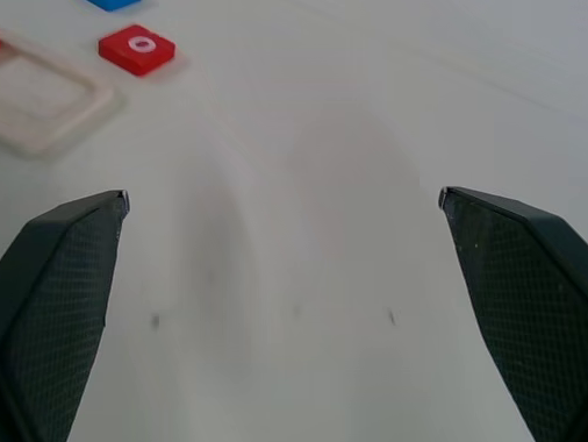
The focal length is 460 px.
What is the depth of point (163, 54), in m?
0.278
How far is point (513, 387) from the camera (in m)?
0.076
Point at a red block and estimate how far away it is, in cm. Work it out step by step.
Pixel: (135, 48)
Edge pixels: (110, 35), (163, 63)
Size in pixels = sqrt((163 - 110)**2 + (63 - 35)**2) = 60 px
True size ~ 3.7 cm
Depth = focal length * true size / size in pixels = 460 * 3.7 / 60 = 28.4 cm
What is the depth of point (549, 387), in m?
0.067
